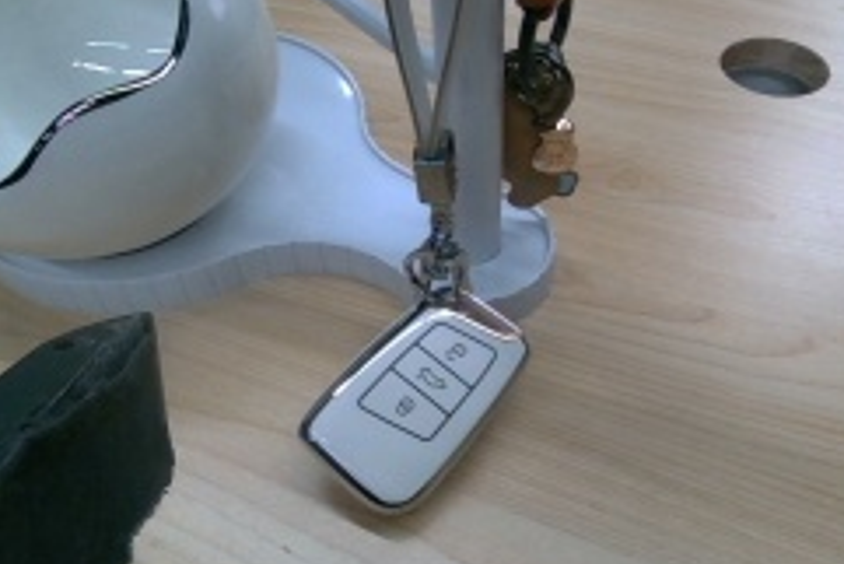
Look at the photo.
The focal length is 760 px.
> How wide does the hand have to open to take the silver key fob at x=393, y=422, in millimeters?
Approximately 39 millimeters
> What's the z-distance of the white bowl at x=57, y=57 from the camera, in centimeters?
Approximately 29 centimeters
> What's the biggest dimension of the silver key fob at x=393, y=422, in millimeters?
Approximately 66 millimeters
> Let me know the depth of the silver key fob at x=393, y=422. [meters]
Approximately 0.21 meters
